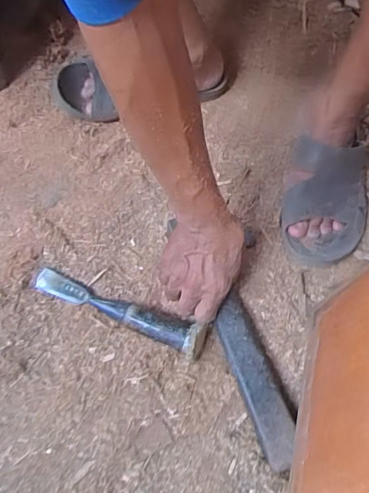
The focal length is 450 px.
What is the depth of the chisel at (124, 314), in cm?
55.9
